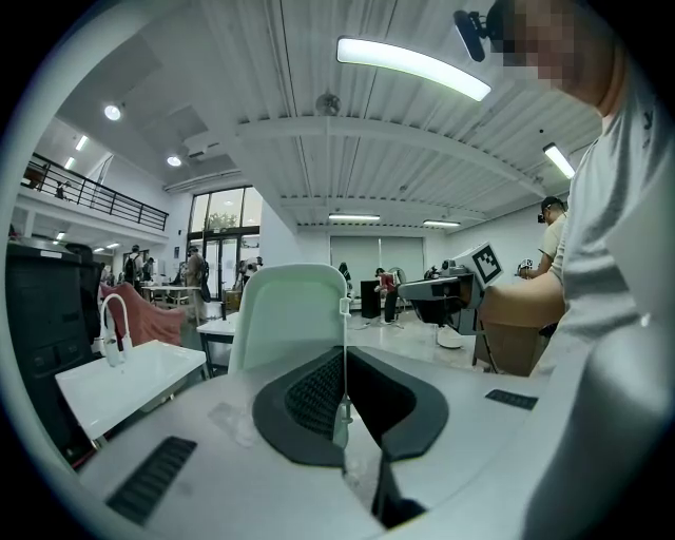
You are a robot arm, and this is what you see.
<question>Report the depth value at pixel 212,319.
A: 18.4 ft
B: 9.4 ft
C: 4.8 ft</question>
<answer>B</answer>
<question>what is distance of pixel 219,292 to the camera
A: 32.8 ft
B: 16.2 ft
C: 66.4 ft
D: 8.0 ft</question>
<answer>B</answer>
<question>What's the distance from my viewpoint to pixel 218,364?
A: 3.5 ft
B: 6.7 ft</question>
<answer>A</answer>
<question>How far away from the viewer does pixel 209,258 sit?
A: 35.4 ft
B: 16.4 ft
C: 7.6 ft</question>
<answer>B</answer>
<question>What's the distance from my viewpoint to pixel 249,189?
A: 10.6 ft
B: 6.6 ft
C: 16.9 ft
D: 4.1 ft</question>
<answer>C</answer>
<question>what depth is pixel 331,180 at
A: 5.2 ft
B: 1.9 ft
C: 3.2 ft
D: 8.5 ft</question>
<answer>D</answer>
